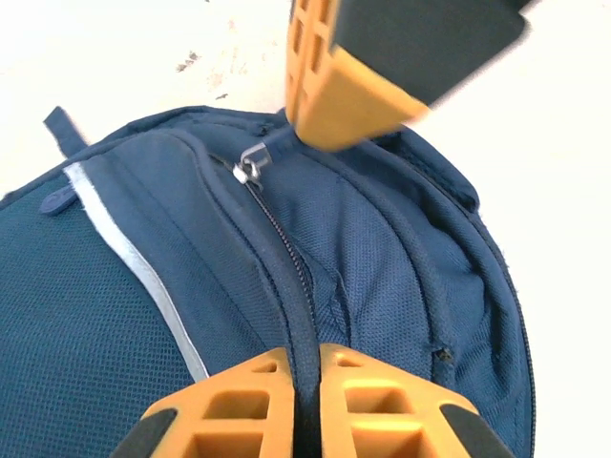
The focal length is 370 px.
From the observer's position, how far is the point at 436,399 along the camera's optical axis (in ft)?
0.211

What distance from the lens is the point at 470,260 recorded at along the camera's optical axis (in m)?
0.156

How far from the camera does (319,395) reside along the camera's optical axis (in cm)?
6.9

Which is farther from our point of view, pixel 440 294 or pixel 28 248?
pixel 28 248

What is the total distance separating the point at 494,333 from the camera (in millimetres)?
142

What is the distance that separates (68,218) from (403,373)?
7.02 inches

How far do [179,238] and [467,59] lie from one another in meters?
0.121

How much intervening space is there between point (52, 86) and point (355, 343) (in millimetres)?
469

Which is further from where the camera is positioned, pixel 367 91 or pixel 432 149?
pixel 432 149

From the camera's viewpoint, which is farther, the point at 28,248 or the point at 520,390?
the point at 28,248

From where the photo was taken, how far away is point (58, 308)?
0.512 ft

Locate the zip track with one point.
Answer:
(288, 246)

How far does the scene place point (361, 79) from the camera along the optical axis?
98 mm

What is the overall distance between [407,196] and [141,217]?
12.1 cm

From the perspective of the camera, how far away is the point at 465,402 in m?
0.063

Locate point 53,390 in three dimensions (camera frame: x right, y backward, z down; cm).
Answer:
(-9.3, -13.9, 6.2)

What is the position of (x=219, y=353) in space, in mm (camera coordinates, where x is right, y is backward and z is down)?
(-29, -129, 44)

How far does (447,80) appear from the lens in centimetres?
10.4
